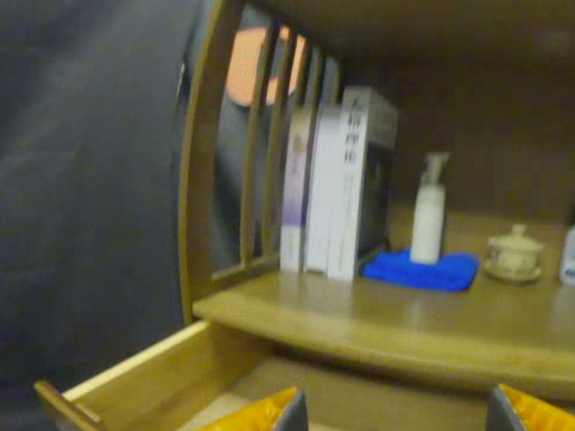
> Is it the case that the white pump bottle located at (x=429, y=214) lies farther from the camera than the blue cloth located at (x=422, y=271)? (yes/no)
yes
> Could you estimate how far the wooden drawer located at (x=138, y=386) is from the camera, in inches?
I'd say 11.0 inches.
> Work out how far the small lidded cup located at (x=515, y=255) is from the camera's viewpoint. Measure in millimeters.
Roughly 446 millimeters.
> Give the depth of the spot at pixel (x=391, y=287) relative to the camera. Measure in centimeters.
It's roughly 44.1 centimeters from the lens.
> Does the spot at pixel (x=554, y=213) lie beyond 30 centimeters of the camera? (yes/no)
yes
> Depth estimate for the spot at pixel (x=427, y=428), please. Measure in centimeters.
Close to 30.7 centimeters.
